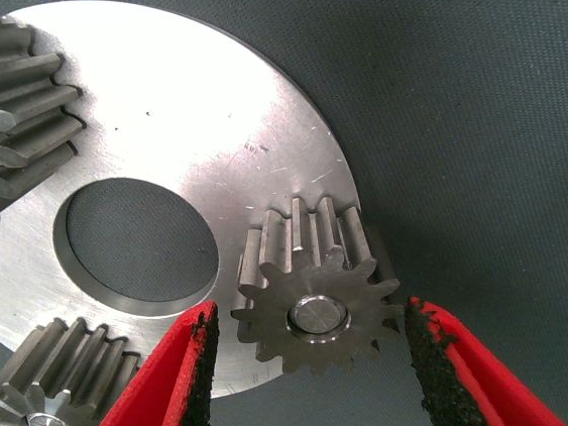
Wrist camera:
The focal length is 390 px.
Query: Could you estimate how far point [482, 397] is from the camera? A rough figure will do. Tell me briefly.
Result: Around 0.06 m.
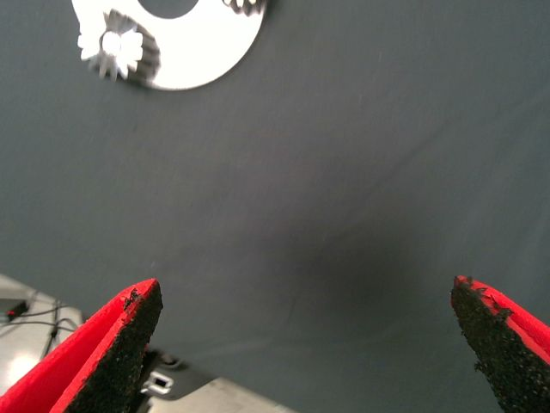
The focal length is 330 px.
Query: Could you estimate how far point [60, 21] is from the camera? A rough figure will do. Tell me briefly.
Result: Around 0.24 m.
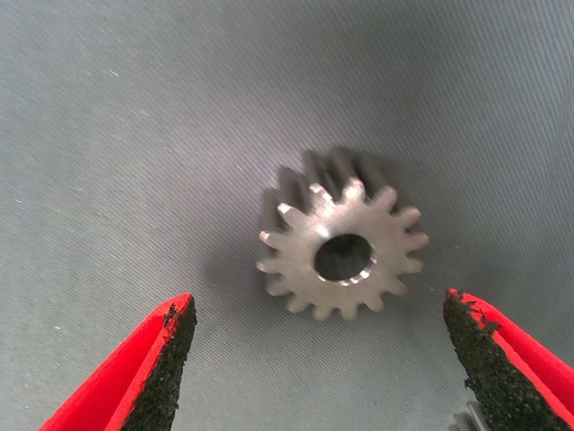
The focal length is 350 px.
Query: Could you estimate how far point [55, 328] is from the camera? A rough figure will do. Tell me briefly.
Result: Around 0.12 m.
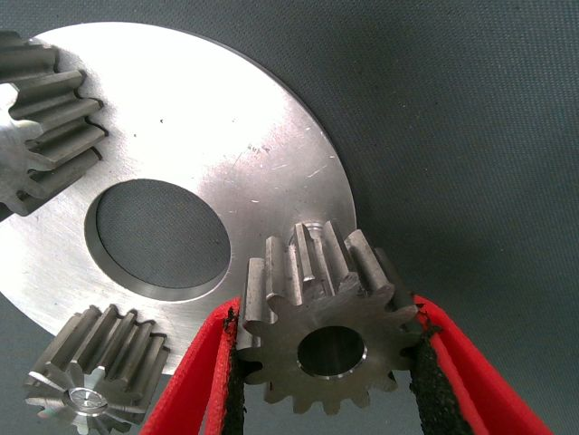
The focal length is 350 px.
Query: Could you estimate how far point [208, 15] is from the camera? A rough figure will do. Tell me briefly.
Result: Around 0.09 m.
